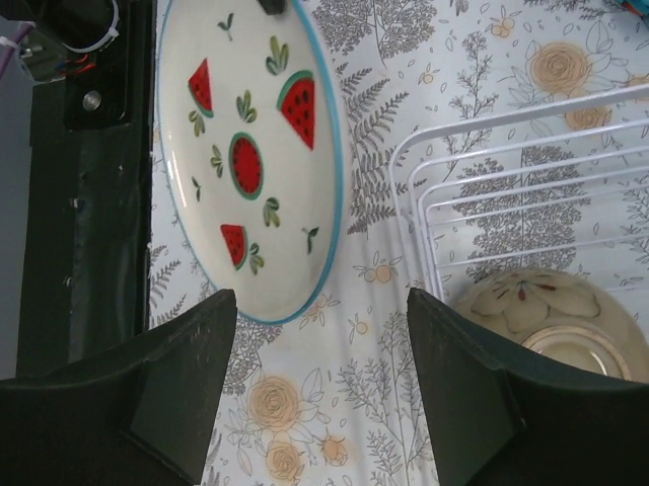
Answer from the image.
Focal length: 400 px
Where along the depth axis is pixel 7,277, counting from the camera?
0.370 m.
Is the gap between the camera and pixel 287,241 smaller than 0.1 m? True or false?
False
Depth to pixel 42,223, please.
It's roughly 0.370 m from the lens.
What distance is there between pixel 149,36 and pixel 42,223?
Close to 0.205 m.
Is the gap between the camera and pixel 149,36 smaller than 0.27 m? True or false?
False
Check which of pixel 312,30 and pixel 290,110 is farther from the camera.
Pixel 290,110 is further.
